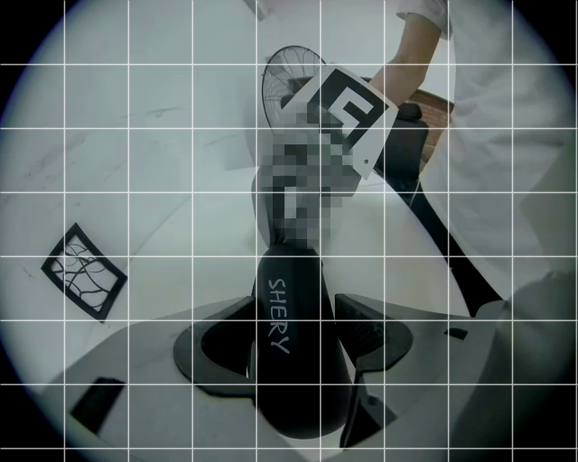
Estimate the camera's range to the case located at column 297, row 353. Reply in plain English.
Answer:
It's about 7.5 centimeters away.
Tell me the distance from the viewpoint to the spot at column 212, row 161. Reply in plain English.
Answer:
Estimated at 45.6 centimeters.
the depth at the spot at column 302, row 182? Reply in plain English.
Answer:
It's roughly 13.6 centimeters from the lens.
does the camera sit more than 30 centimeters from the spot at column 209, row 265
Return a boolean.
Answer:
false
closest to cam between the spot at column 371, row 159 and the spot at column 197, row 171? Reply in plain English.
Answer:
Looks like the spot at column 371, row 159.
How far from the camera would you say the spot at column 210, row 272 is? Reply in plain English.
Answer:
The depth is 17.9 centimeters.
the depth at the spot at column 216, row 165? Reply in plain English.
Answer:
It's roughly 47.9 centimeters from the lens.
